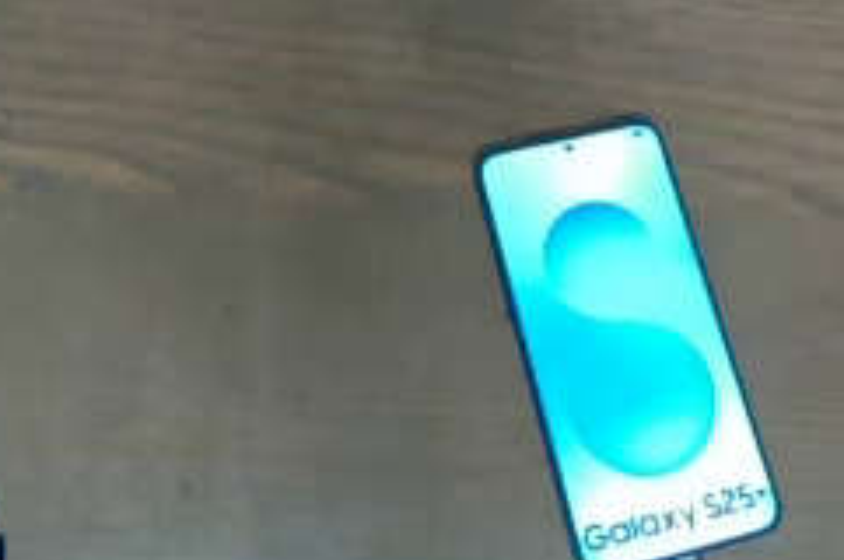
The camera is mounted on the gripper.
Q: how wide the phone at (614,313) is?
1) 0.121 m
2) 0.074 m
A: 2)
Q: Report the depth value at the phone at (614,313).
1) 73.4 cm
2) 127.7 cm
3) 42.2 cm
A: 3)
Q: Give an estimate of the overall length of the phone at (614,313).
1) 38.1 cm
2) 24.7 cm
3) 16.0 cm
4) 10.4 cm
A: 3)
